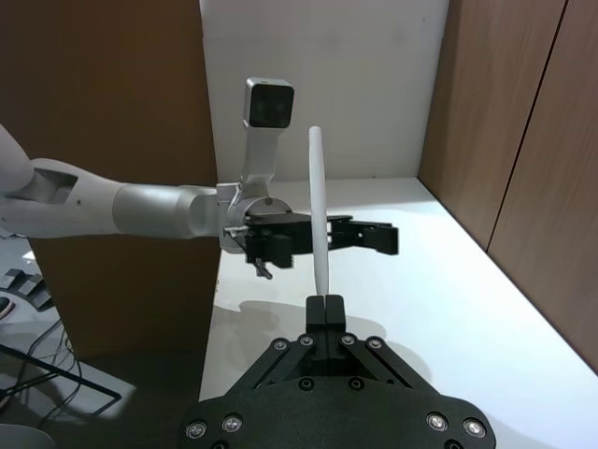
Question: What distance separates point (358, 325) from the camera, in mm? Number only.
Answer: 530

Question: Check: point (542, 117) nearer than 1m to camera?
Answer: yes

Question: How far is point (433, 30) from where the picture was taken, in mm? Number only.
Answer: 782

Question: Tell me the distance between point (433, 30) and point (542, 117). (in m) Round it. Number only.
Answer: 0.37

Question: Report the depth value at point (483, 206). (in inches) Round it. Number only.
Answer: 27

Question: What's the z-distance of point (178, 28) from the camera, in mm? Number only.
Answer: 720

